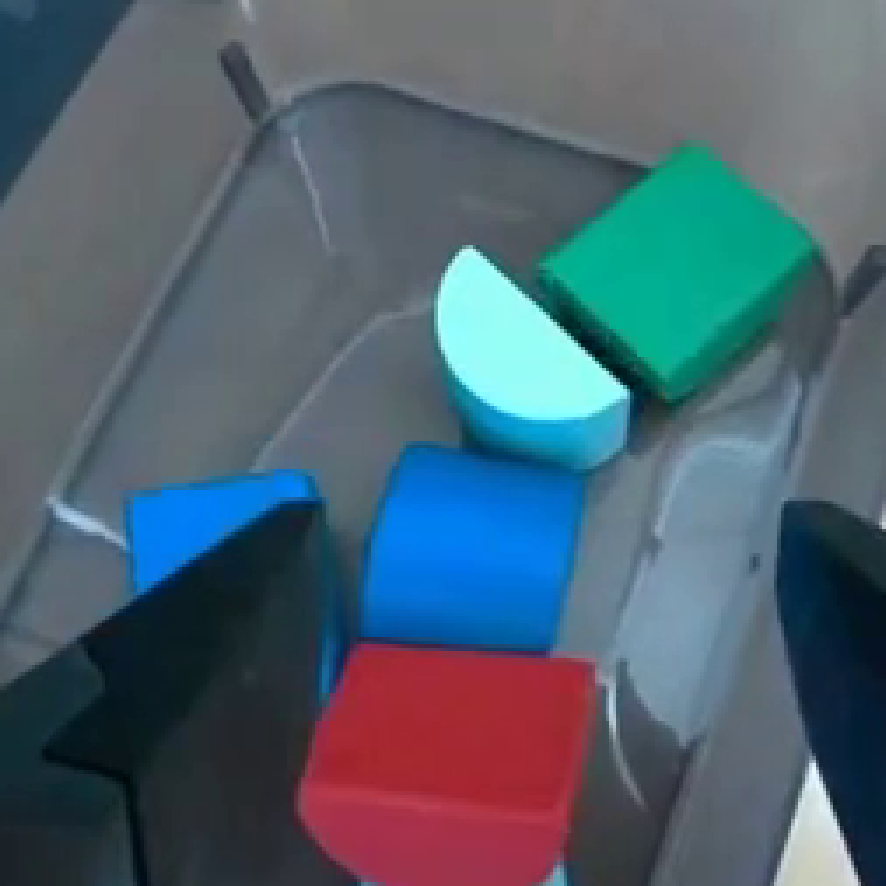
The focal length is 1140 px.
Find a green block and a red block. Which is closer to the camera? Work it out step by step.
Green block: at (670, 278), depth ≈ 18.7 cm
Red block: at (453, 730), depth ≈ 15.3 cm
Depths: 15.3 < 18.7
Answer: red block
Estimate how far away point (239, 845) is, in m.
0.076
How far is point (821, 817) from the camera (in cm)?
17.7
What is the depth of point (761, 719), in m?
0.183
